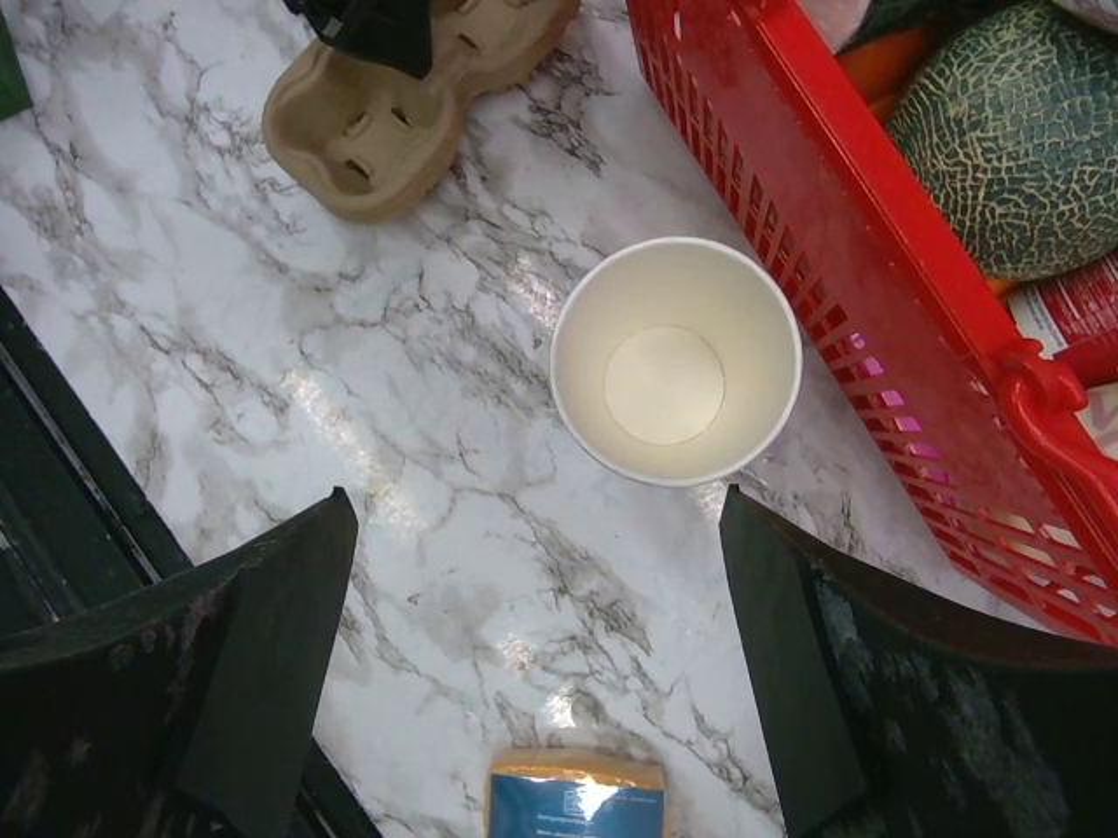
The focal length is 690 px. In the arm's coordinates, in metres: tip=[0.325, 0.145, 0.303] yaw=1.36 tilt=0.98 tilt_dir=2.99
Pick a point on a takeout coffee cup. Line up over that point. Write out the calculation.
Takeout coffee cup: at (676, 353)
Where the gripper would land: (596, 502)
Offset right in the image ≈ 0.047 m
Offset up in the image ≈ 0.073 m
Image right, in the arm's axes = (cos(yaw), sin(yaw)) = (cos(1.36), sin(1.36)) = (0.209, 0.978)
Image up, in the arm's axes = (-sin(yaw), cos(yaw)) = (-0.978, 0.209)
Move = offset right × image right + offset up × image up = 0.047 × (0.209, 0.978) + 0.073 × (-0.978, 0.209) = (-0.062, 0.061) m
Target = tip + move = (0.325, 0.145) + (-0.062, 0.061) = (0.263, 0.206) m
Length of the move = √((-0.062)² + 0.061²) = 0.087 m
Lined up before the move (within 0.02 m)? 0.087 ≥ 0.02, so no
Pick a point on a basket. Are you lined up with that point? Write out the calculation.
Basket: at (961, 402)
Where the gripper would land: (596, 502)
Offset right in the image ≈ 0.144 m
Offset up in the image ≈ 0.036 m
Image right, in the arm's axes = (cos(yaw), sin(yaw)) = (cos(1.36), sin(1.36)) = (0.209, 0.978)
Image up, in the arm's axes = (-sin(yaw), cos(yaw)) = (-0.978, 0.209)
Move = offset right × image right + offset up × image up = 0.144 × (0.209, 0.978) + 0.036 × (-0.978, 0.209) = (-0.005, 0.148) m
Target = tip + move = (0.325, 0.145) + (-0.005, 0.148) = (0.320, 0.293) m
Length of the move = √((-0.005)² + 0.148²) = 0.148 m
Lined up (within 0.02 m)? 0.148 ≥ 0.02, so no
